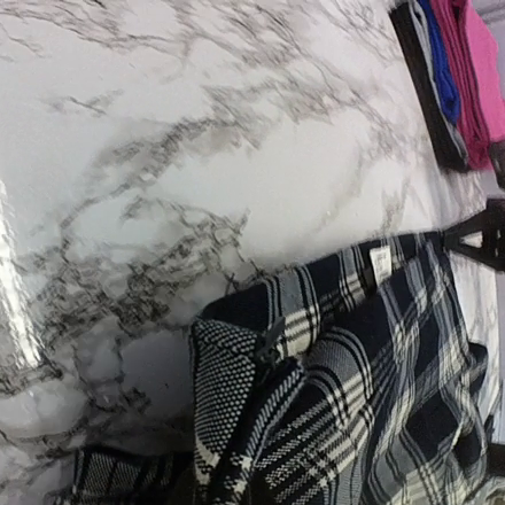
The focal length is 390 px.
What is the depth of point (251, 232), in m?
0.205
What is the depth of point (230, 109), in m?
0.200
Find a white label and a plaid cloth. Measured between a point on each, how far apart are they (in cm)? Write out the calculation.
White label: at (380, 257), depth ≈ 26.0 cm
Plaid cloth: at (338, 381), depth ≈ 16.8 cm
Offset in the image plane ≈ 8.8 cm
Depth offset = 26.0 - 16.8 = 9.2 cm
Total distance = √(offset in the image plane² + depth offset²) = √(8.8² + 9.2²) = 12.7 cm
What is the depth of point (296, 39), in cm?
24.4
